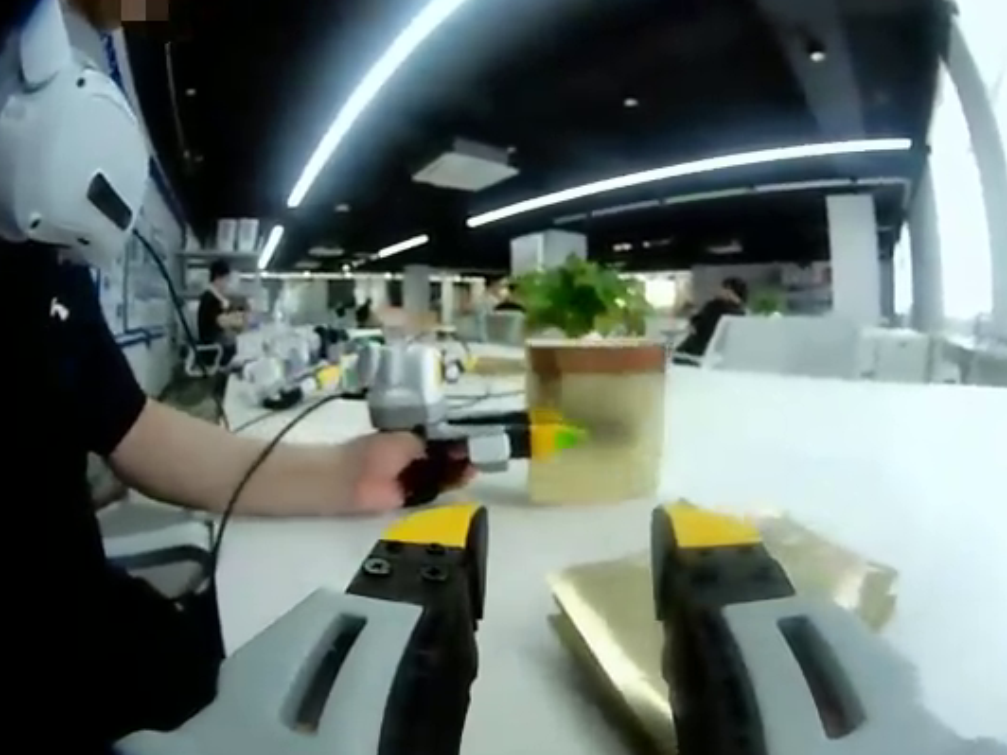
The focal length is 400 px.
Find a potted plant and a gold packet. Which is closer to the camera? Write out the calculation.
Potted plant: at (580, 294), depth ≈ 98.1 cm
Gold packet: at (619, 617), depth ≈ 14.4 cm
Compare the depths: 14.4 < 98.1
Closer: gold packet
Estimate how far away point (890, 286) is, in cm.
406.7
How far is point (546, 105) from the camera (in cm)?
312.8
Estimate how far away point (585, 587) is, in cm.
16.5
